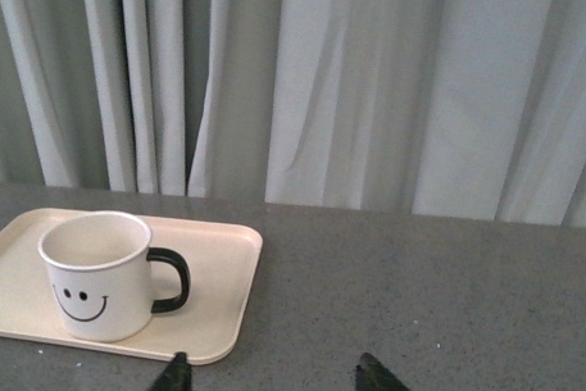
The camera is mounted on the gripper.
**How much more forward travel do the fingers need to be level with the mug, in m?**
~0.340m.

**What's the sideways correction so the jaws line up with the mug, in m?**
0.137m left.

